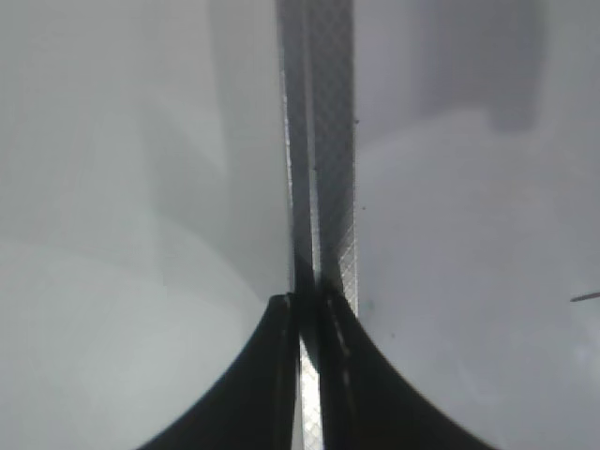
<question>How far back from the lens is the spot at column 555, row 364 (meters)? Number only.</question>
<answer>0.157</answer>
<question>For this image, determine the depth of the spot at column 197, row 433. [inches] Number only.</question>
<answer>2.5</answer>
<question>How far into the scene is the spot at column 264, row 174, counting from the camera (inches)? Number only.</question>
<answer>5.3</answer>
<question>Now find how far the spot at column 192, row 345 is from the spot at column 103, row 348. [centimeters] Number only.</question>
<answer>2.8</answer>
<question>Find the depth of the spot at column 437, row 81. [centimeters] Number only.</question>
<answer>12.8</answer>
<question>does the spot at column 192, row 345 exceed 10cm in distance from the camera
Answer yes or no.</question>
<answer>yes</answer>
